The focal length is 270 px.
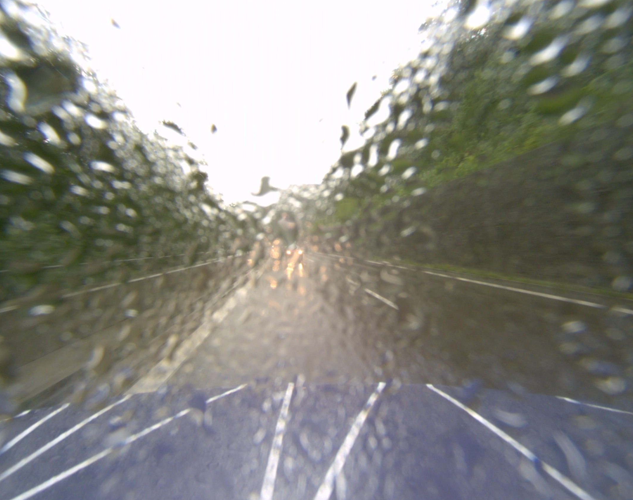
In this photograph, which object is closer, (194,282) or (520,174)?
(194,282)

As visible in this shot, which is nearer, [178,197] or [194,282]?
[194,282]

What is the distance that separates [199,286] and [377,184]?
6641 centimetres

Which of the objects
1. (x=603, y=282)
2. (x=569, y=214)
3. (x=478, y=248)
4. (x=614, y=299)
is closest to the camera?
(x=614, y=299)

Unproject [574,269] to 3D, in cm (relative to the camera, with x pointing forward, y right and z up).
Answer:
(832, 718, -55)

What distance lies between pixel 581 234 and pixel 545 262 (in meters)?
1.23

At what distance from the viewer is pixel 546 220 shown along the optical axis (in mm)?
9709

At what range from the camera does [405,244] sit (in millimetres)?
19635

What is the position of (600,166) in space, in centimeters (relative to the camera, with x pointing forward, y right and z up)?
(865, 818, 244)

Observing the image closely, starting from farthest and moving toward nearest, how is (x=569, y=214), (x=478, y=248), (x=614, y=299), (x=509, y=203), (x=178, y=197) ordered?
(x=178, y=197), (x=478, y=248), (x=509, y=203), (x=569, y=214), (x=614, y=299)

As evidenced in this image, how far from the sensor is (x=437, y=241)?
52.1ft

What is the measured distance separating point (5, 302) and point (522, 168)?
688 inches

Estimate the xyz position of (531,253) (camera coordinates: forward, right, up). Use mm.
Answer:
(9856, 7194, -117)

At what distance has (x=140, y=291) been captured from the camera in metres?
5.32

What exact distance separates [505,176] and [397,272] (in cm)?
612

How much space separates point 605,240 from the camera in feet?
25.8

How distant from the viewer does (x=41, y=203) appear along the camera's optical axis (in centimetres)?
1470

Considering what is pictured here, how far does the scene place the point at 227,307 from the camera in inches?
287

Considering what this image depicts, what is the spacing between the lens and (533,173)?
36.0ft

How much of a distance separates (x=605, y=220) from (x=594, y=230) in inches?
12.9

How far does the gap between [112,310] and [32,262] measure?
4.05 m

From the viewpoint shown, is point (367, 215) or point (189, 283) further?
point (367, 215)

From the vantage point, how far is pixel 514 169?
1204 centimetres
